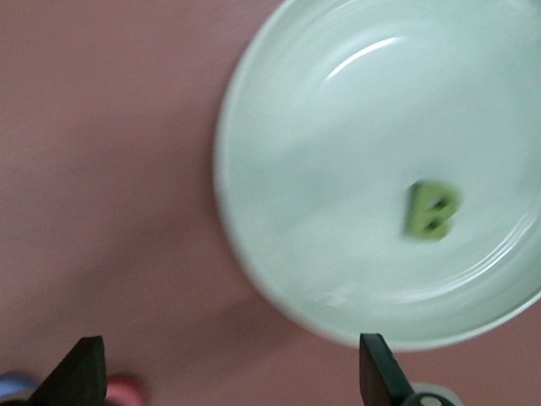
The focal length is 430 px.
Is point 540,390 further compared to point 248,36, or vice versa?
point 540,390

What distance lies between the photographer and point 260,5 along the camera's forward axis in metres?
0.205

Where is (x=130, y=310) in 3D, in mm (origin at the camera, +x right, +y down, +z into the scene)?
(-78, 59, 239)

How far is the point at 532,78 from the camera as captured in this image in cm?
21.9

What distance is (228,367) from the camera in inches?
9.98

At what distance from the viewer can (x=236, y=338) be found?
0.817 feet

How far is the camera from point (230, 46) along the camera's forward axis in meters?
0.208

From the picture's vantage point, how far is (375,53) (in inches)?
8.33

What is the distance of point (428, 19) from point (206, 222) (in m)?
0.151

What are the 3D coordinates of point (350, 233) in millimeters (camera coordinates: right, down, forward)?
(43, 16, 234)

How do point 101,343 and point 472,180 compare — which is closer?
point 101,343

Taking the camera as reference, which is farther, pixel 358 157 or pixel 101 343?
pixel 358 157

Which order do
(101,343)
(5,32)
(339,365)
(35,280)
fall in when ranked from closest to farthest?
(101,343)
(5,32)
(35,280)
(339,365)

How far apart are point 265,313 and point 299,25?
0.505ft

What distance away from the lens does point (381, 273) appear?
24.1 centimetres

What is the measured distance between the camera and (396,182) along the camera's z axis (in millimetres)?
230

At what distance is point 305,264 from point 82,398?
13.0 centimetres

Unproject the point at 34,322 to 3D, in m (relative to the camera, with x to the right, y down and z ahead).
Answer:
(-0.130, 0.066, 0.236)

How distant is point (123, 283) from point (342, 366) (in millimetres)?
136

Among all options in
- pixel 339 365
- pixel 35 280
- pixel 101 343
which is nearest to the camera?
pixel 101 343

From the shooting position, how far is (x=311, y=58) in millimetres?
209

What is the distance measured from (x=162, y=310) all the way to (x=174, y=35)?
0.146 m

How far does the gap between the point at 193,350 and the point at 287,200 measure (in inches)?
4.05
